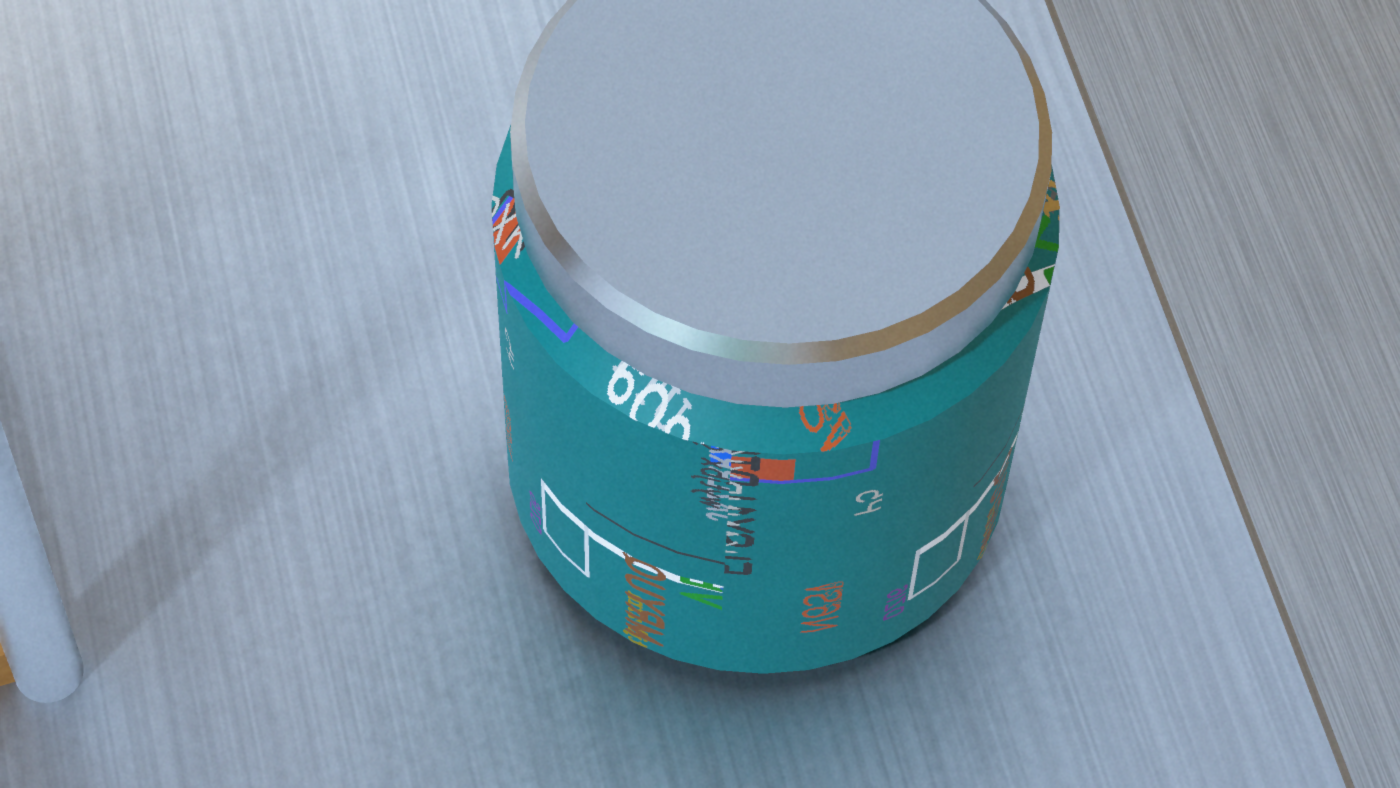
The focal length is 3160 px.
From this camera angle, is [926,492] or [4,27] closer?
[926,492]

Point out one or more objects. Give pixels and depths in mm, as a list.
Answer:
- jar (769, 313): 409 mm

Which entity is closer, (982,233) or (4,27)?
(982,233)

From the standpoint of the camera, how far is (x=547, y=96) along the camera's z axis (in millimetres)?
426

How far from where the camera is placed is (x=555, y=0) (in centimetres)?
55.2

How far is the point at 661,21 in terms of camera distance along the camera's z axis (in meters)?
0.43

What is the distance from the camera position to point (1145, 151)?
1.63 metres

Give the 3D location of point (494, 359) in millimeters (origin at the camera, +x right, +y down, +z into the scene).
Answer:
(-33, -6, 515)

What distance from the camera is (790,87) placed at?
428 millimetres

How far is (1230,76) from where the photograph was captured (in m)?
1.65

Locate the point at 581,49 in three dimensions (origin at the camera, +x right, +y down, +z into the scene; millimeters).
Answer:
(-16, -47, 430)

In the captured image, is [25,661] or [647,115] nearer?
[647,115]

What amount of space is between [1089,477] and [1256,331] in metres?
1.09

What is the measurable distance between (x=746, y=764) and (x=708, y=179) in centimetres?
10.4

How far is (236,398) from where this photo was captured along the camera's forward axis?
51.0 cm

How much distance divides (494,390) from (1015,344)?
0.11m

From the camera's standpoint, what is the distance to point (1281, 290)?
1586mm

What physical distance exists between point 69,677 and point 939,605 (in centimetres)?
13.3
